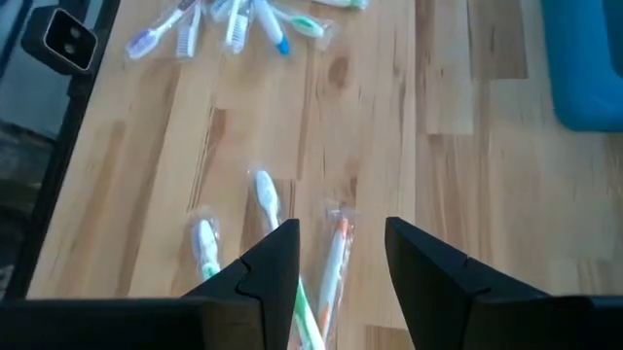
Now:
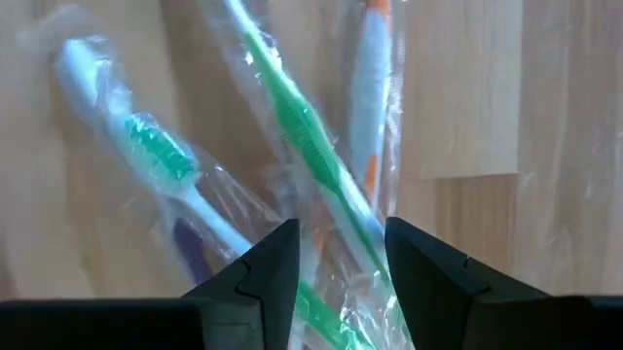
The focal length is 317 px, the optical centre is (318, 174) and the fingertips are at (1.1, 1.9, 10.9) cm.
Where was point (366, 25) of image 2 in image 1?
[335, 239]
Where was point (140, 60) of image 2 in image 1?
[228, 235]
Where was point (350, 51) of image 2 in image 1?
[326, 252]
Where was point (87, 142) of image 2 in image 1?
[191, 267]
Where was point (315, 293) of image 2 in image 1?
out of view
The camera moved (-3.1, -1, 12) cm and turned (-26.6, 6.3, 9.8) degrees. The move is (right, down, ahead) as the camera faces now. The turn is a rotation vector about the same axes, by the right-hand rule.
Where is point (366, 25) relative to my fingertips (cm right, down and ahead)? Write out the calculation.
In image 1: (335, 239)
Lens distortion: small
With the camera's turn undone = (335, 239) rotated by (26.6, -6.3, -9.8) degrees = (298, 89)
Shift in x = 298 − 366 = -68 px
Pixels from centre = 298 − 318 = -20 px
Depth = (focal length × move right − pixels from centre × move ahead) ÷ shift = (317 × (-3.1) − (-20) × 12) ÷ (-68) = (-982.7 − (-240)) ÷ (-68) = -742.7 ÷ (-68) = 10.9 cm
Right of the camera = (x − centre x) × depth ÷ focal length = (366 − 318) × 10.9 ÷ 317 = 1.7 cm
Down from the camera = (y − centre y) × depth ÷ focal length = (25 − 174) × 10.9 ÷ 317 = -5.1 cm
From the fingertips = (right, down, depth) − fingertips = (1.7, -5.1, 10.9) − (1.1, 1.9, 10.9) = (0.6, -7.0, 0.0) cm
Would closing now pinch that exact spot? no
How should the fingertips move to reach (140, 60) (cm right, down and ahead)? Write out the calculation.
In image 1: (228, 235)
Lens distortion: small
With the camera's turn undone = (228, 235) rotated by (26.6, -6.3, -9.8) degrees = (187, 104)
Shift in x = 187 − 140 = 47 px
Pixels from centre = 187 − 318 = -131 px
Depth = (focal length × move right − pixels from centre × move ahead) ÷ shift = (317 × (-3.1) − (-131) × 12) ÷ 47 = (-982.7 − (-1572)) ÷ 47 = 589.3 ÷ 47 = 12.5 cm
Right of the camera = (x − centre x) × depth ÷ focal length = (140 − 318) × 12.5 ÷ 317 = -7.0 cm
Down from the camera = (y − centre y) × depth ÷ focal length = (60 − 174) × 12.5 ÷ 317 = -4.5 cm
From the fingertips = (right, down, depth) − fingertips = (-7.0, -4.5, 12.5) − (1.1, 1.9, 10.9) = (-8.1, -6.4, 1.6) cm
Would closing now pinch that exact spot? no
